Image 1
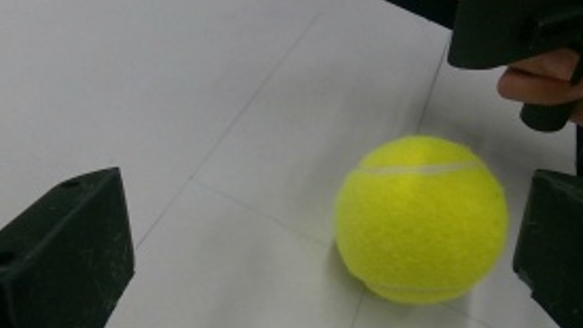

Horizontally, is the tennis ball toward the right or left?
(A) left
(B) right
B
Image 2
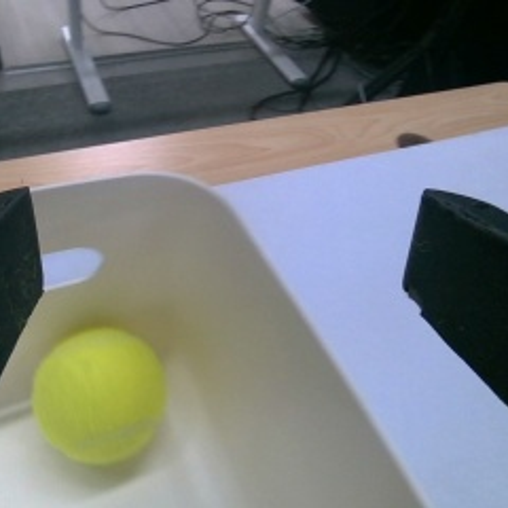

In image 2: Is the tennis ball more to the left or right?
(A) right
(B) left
B
